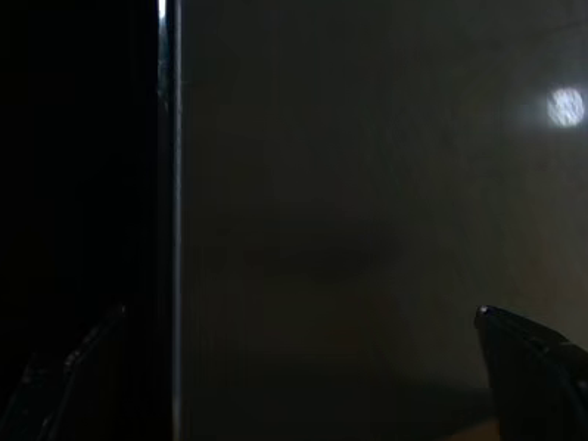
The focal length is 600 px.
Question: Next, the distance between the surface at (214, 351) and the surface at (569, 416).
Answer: 6.2 cm

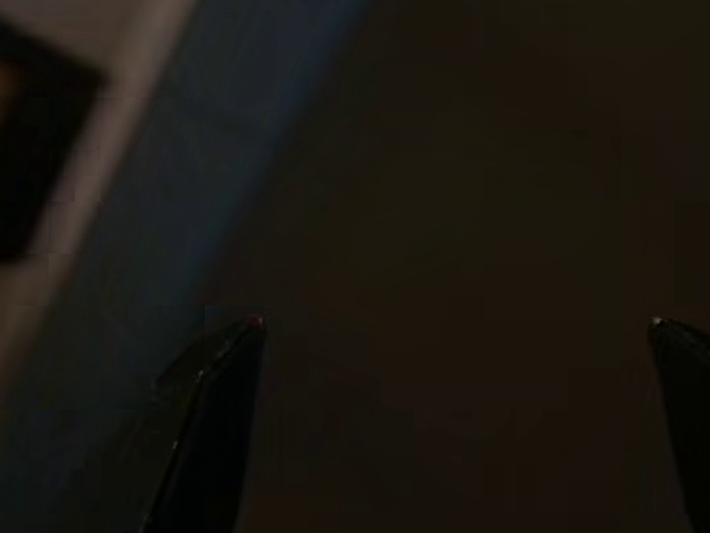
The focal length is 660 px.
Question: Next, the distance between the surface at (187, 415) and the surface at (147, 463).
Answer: 0.8 cm

